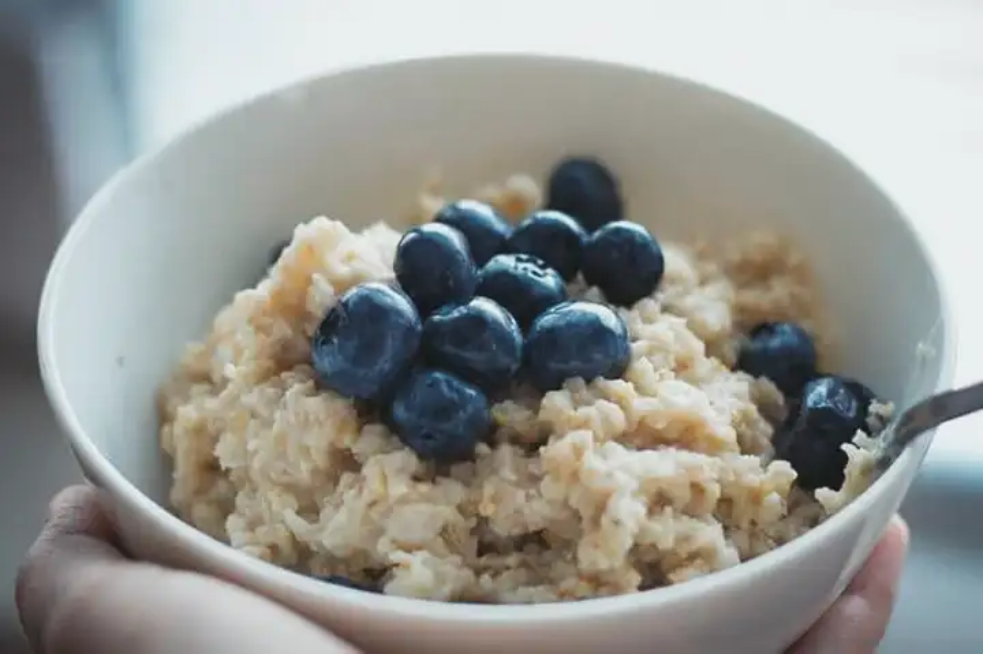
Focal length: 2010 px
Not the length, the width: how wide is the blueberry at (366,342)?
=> 0.6 inches
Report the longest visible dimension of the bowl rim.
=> 5.0 inches
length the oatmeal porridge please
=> 4.4 inches
